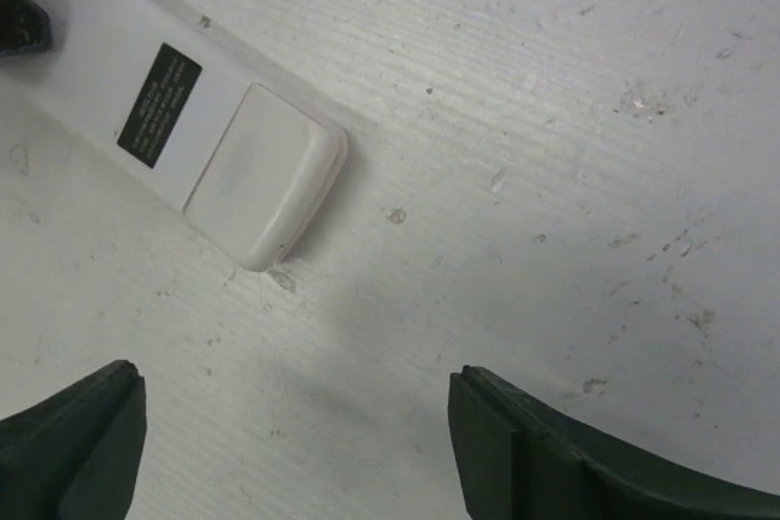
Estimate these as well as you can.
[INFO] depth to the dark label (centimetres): 20
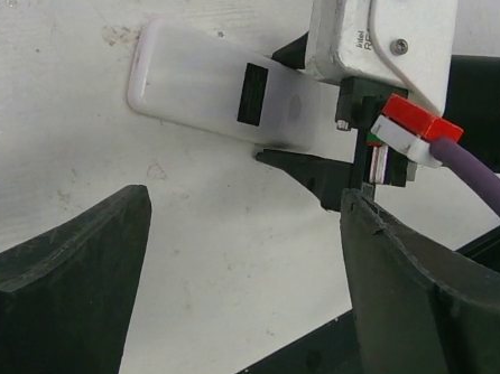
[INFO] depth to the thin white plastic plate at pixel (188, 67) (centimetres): 29
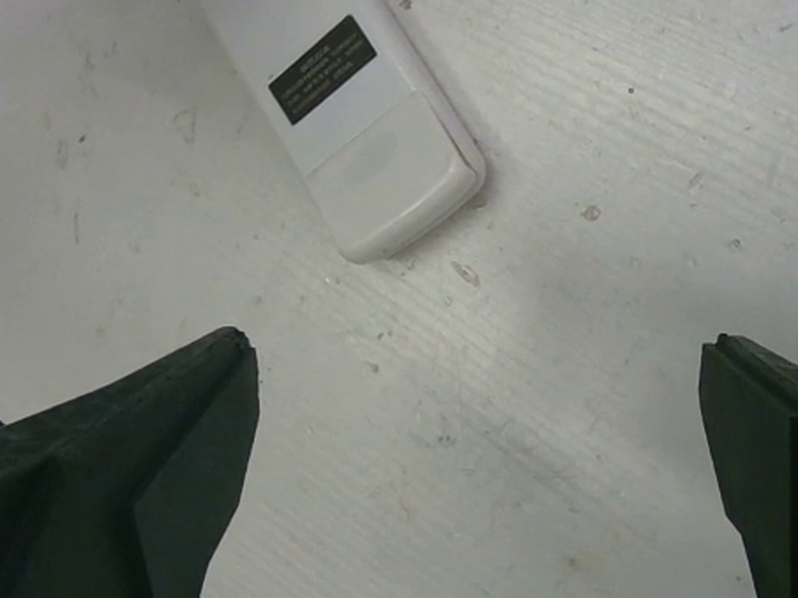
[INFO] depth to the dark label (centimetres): 24
